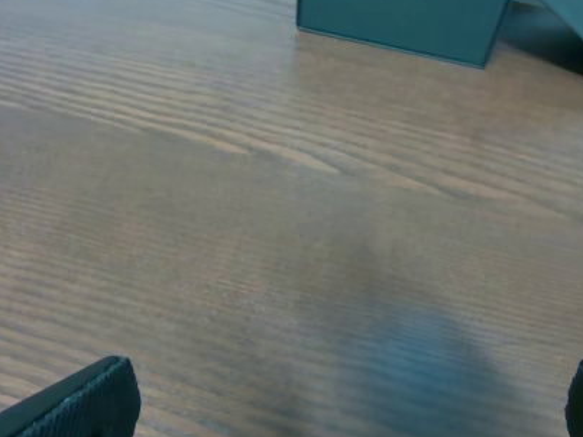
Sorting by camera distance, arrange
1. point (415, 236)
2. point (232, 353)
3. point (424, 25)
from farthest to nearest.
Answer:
point (424, 25) → point (415, 236) → point (232, 353)

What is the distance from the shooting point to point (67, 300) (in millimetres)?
249

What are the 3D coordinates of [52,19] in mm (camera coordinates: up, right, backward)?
(170, -202, -426)

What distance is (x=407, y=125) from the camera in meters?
0.354

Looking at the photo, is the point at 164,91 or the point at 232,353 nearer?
the point at 232,353

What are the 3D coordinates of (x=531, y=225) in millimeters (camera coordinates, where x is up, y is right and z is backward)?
(-4, 157, -291)

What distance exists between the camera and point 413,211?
0.968ft

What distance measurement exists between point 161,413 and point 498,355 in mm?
165

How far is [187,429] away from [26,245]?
13.8 centimetres

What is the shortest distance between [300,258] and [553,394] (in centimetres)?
14.9

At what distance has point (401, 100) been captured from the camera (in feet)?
1.225

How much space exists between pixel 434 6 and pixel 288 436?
0.351 meters

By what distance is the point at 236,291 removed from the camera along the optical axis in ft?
0.836

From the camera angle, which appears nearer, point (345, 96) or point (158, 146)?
point (158, 146)

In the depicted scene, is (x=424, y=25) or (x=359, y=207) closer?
(x=359, y=207)

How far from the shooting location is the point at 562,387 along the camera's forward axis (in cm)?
22.1

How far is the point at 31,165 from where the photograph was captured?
0.310 m

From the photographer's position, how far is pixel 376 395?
21.9 centimetres

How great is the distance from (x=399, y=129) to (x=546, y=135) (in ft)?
0.399

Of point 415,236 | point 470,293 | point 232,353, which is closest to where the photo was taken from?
point 232,353

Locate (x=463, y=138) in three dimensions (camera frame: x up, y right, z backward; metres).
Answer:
(0.061, 0.132, -0.346)

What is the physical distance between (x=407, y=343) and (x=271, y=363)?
69 millimetres

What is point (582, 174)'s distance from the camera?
0.326 meters
